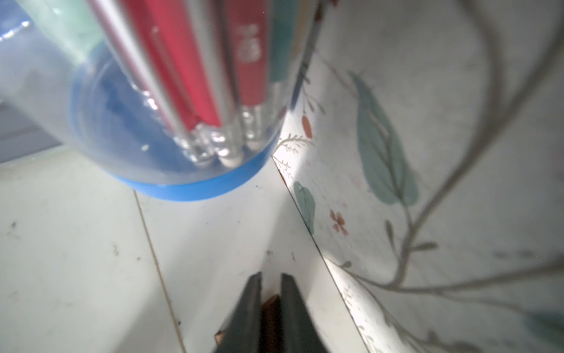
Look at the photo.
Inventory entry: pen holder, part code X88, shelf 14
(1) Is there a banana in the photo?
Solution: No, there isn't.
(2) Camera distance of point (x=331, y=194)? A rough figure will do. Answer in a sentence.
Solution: The camera is 8 cm from point (x=331, y=194).
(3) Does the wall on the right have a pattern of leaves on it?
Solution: Yes, it has leaves and branches on it.
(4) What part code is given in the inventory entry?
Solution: X88
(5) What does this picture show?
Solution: A clear container with a blue base holds several pens or similar sticks, next to a wall with a leafy branch pattern and above a pale surface, with dark gripper tips at the bottom edge.
